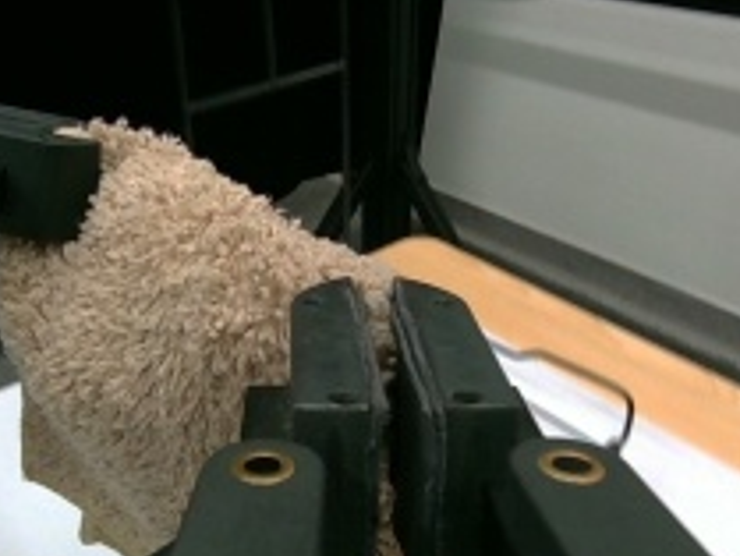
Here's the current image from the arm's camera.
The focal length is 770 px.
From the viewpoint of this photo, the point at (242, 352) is 14.7 centimeters away.
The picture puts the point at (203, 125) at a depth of 152.5 centimeters.
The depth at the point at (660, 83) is 145.5 centimeters.
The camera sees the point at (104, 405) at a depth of 15.8 centimeters.
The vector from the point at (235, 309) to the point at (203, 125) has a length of 144.4 centimeters.
